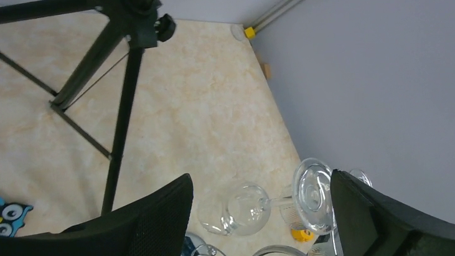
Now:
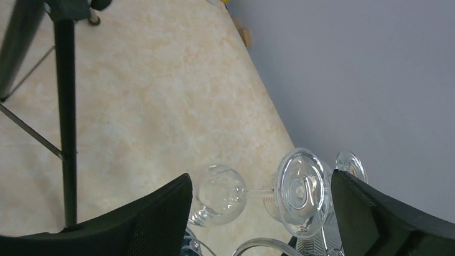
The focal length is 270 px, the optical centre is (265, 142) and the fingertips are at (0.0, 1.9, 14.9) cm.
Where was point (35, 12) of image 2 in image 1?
[112, 42]
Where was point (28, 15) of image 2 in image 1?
[105, 45]
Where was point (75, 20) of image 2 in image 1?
[144, 48]
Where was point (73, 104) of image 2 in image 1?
[129, 114]
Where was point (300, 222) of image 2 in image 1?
[318, 223]
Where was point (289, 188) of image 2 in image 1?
[305, 192]
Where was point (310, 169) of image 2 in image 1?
[323, 178]
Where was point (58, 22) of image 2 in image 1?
[133, 49]
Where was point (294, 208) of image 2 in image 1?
[311, 210]
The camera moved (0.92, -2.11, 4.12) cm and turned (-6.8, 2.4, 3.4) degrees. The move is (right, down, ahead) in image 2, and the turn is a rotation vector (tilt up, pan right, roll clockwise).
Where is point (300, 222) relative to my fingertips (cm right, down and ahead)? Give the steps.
Same point in image 1: (318, 223)
Lens distortion: small
Without the rotation = (318, 223) rotated by (6.8, -2.4, -3.4) degrees = (309, 186)
Shift in y = 186 − 222 = -36 px
Pixels from centre = 186 − 142 = 44 px
Depth = (focal length × move down − pixels from centre × move ahead) ÷ shift = (270 × (-2.11) − 44 × 4.12) ÷ (-36) = (-569.7 − 181.28) ÷ (-36) = -750.98 ÷ (-36) = 20.9 cm
Right of the camera = (x − centre x) × depth ÷ focal length = (300 − 265) × 20.9 ÷ 270 = 2.7 cm
Down from the camera = (y − centre y) × depth ÷ focal length = (222 − 142) × 20.9 ÷ 270 = 6.2 cm
Offset = (right, down, depth) − fingertips = (2.7, 6.2, 20.9) − (0.0, 1.9, 14.9) = (2.7, 4.3, 6.0) cm
Would closing now pinch that exact spot? no
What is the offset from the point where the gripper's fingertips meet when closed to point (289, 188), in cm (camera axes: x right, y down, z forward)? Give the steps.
Same point in image 1: (305, 192)
Lens distortion: small
Without the rotation = (305, 192) rotated by (6.8, -2.4, -3.4) degrees = (295, 157)
Shift in y = 157 − 188 = -31 px
Pixels from centre = 157 − 142 = 15 px
Depth = (focal length × move down − pixels from centre × move ahead) ÷ shift = (270 × (-2.11) − 15 × 4.12) ÷ (-31) = (-569.7 − 61.8) ÷ (-31) = -631.5 ÷ (-31) = 20.4 cm
Right of the camera = (x − centre x) × depth ÷ focal length = (289 − 265) × 20.4 ÷ 270 = 1.8 cm
Down from the camera = (y − centre y) × depth ÷ focal length = (188 − 142) × 20.4 ÷ 270 = 3.5 cm
Offset = (right, down, depth) − fingertips = (1.8, 3.5, 20.4) − (0.0, 1.9, 14.9) = (1.8, 1.6, 5.5) cm
Would closing now pinch that exact spot? no
